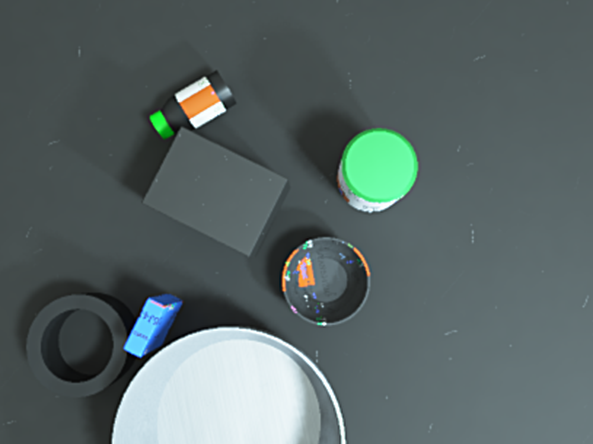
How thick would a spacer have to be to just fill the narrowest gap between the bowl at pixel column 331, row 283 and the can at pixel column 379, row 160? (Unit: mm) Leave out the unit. 41
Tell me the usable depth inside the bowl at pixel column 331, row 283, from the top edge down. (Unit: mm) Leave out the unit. 38
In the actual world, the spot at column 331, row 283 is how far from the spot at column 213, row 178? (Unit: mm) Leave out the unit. 179
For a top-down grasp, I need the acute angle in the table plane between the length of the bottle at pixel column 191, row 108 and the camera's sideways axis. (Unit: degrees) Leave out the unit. 31
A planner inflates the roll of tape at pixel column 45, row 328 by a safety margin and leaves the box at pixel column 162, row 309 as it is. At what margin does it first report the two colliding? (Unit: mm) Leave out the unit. 8
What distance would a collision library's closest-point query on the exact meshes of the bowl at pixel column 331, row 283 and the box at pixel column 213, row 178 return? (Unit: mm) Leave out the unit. 35
